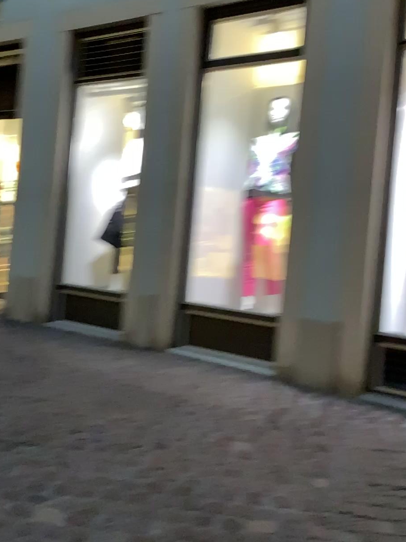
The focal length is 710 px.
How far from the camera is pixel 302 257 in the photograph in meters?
4.65

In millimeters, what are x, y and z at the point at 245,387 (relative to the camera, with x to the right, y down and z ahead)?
(259, 715, 4416)

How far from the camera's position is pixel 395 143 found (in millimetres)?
4718

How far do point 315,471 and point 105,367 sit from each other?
6.42ft

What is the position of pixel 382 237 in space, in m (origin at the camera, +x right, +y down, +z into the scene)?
(1.17, -0.22, 4.67)

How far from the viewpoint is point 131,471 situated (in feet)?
9.93

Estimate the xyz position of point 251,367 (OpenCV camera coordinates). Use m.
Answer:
(0.34, 0.67, 4.99)

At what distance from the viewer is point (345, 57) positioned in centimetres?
448

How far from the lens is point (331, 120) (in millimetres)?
4545

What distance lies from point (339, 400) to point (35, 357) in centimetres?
207

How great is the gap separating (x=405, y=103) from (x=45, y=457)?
3182 mm

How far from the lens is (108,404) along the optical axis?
388 cm

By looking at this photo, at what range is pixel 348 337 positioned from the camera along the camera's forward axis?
4.45m

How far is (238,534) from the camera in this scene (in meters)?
2.58

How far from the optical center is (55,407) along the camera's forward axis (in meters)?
3.77
